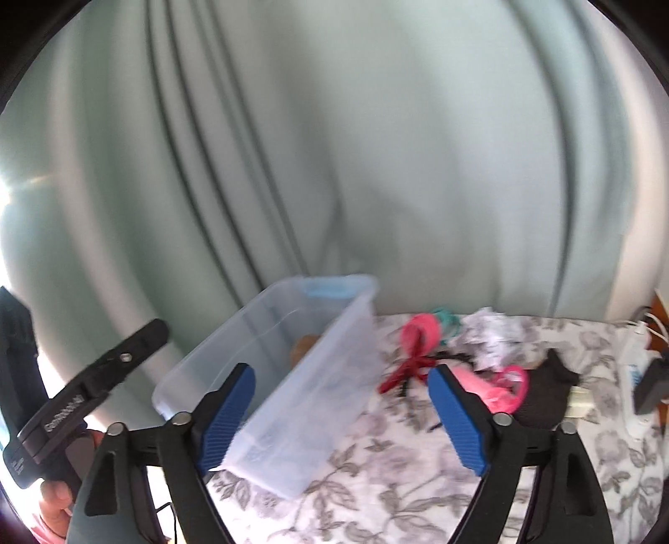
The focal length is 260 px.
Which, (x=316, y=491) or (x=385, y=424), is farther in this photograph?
(x=385, y=424)

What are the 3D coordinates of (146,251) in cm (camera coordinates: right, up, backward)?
(-30.0, 6.7, -31.7)

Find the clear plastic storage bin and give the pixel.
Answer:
(293,402)

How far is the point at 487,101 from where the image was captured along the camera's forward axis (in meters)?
0.201

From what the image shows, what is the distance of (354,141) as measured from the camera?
330 mm

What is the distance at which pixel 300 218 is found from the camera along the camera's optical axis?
18.52 inches

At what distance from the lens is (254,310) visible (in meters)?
0.411

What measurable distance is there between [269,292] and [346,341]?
0.646 ft

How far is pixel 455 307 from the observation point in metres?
0.436

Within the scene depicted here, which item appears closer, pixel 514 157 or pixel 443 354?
pixel 514 157

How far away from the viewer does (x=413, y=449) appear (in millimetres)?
269

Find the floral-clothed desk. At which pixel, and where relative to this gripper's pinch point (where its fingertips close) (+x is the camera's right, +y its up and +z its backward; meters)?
(418,494), offset (0.089, -0.188, -0.084)

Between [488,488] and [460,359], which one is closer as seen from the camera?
[488,488]

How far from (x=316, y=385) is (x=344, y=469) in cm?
13.3

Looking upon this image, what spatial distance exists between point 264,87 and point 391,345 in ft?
1.688

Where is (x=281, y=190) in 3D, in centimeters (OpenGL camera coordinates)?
(-10.5, 19.3, -44.2)

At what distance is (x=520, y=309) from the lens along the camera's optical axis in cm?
35.4

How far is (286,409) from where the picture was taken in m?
0.221

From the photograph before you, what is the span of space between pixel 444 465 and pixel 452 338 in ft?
0.634
